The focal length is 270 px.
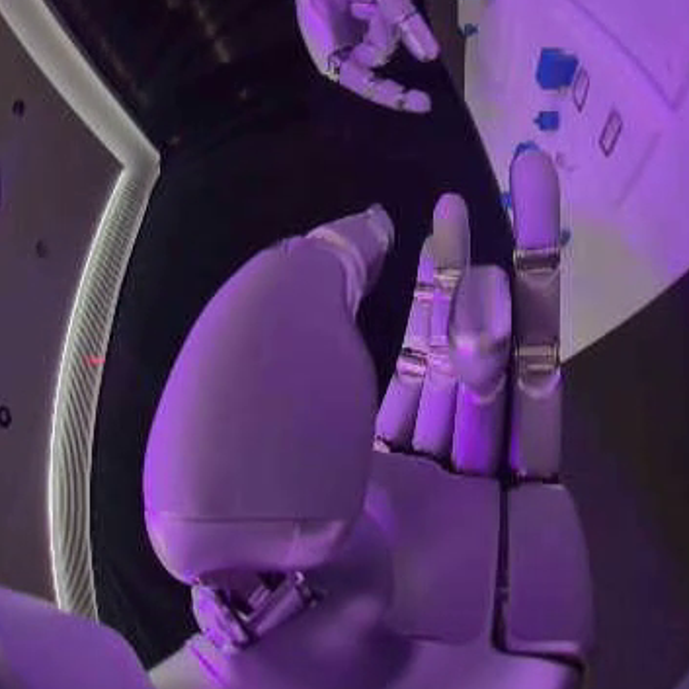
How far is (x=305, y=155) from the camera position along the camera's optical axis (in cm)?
88.0

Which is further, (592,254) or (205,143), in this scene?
(205,143)

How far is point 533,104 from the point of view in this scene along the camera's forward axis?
149mm

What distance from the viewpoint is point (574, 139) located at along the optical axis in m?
0.113

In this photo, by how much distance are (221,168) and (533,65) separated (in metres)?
1.305

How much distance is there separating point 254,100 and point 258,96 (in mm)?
29

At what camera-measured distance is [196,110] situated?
1239 millimetres

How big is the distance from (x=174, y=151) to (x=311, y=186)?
1339 mm

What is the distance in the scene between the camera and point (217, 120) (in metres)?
1.249

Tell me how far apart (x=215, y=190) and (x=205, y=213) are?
106 mm

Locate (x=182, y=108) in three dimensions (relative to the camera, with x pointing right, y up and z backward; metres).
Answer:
(-1.090, 1.176, -1.215)

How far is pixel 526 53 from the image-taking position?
0.127 m

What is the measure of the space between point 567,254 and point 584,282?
0.101 feet

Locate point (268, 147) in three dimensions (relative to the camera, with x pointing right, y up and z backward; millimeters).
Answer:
(-346, 679, -976)

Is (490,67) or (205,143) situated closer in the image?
(490,67)

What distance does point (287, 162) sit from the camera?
2.961ft

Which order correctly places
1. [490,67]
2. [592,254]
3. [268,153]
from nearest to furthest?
[592,254]
[490,67]
[268,153]

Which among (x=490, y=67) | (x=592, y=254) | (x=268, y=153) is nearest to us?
(x=592, y=254)

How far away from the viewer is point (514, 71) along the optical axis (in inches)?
6.22

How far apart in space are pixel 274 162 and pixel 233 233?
0.947 ft

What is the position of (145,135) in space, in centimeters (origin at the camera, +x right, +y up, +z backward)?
(-149.1, 114.4, -132.3)

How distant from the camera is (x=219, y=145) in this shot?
3.742ft
